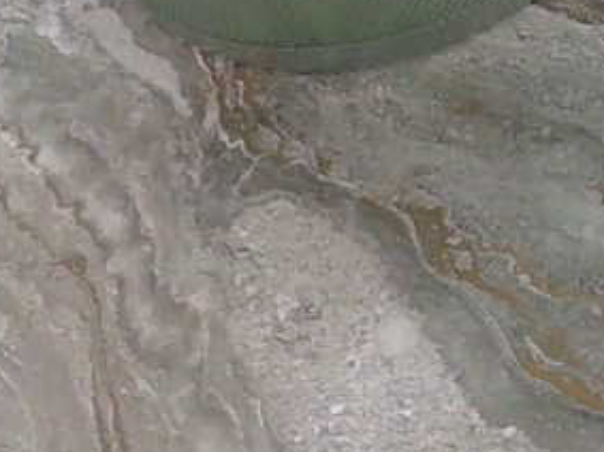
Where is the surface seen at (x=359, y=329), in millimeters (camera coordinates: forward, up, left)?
(245, -30, -16)

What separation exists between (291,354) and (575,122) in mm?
107

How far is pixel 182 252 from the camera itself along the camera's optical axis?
0.271 meters

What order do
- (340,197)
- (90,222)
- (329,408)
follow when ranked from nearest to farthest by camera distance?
1. (329,408)
2. (340,197)
3. (90,222)

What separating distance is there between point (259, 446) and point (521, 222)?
0.324ft

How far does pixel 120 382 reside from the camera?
0.262 metres

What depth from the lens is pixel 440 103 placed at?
26.3 cm

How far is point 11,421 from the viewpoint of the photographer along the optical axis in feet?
0.881

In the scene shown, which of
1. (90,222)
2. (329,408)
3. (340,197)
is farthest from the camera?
(90,222)

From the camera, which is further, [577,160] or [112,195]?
[112,195]

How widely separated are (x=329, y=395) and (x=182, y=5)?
0.424 ft

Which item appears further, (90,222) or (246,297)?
(90,222)

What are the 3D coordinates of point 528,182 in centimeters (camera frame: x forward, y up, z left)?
(24.6, 1.3, -6.5)

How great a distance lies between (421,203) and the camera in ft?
0.830

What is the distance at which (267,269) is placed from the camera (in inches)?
10.26

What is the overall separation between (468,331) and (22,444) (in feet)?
0.474

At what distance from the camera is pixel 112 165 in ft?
0.959

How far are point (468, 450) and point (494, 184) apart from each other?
7.6 centimetres

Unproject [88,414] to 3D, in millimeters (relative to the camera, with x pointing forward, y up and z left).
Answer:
(261, -59, 67)

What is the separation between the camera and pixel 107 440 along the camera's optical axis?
25.6 centimetres

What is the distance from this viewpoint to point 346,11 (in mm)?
246

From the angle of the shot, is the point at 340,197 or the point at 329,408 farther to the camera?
the point at 340,197
